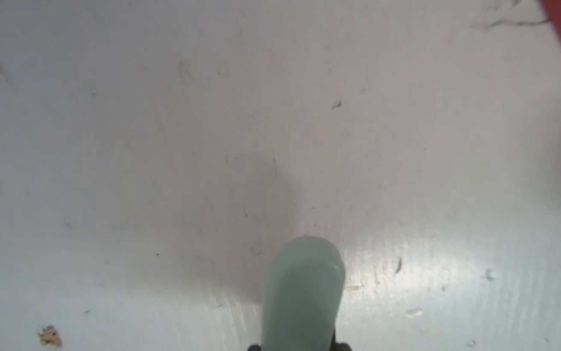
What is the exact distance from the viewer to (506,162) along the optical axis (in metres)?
0.091

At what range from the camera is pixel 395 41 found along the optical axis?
0.083 metres

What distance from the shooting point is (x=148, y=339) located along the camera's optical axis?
113 millimetres

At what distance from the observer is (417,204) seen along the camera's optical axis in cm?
9.5

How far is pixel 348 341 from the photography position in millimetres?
111

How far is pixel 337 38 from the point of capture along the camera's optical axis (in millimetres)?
83

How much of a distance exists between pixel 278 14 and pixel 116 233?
8.8cm

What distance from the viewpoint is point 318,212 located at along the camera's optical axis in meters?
0.097

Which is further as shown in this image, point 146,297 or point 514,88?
point 146,297

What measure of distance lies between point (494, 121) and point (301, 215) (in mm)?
64

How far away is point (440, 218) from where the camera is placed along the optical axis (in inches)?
3.80

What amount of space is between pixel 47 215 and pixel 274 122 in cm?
8.7

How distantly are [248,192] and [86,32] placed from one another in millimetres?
67

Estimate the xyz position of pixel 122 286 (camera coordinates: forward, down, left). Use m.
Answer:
(0.107, 0.040, 0.061)

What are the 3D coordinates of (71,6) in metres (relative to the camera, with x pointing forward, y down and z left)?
(0.083, -0.046, 0.061)
